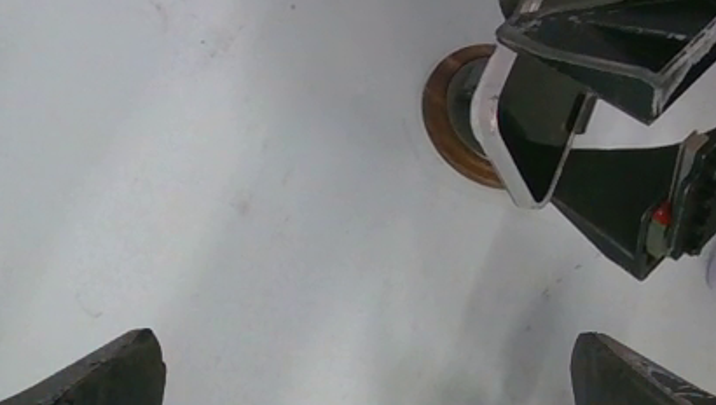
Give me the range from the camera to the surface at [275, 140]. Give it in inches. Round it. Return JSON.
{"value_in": 16}
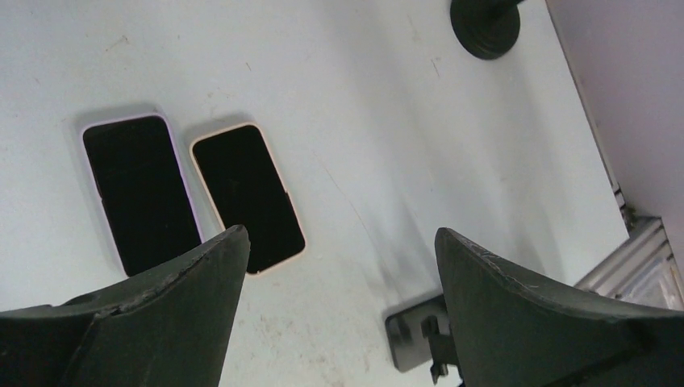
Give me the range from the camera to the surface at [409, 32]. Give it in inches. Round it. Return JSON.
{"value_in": 17}
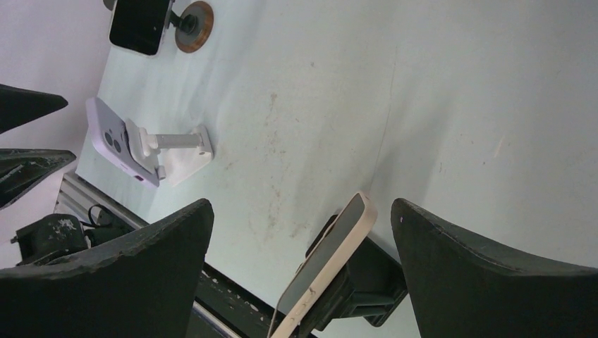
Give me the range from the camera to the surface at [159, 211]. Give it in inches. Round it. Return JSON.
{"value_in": 21}
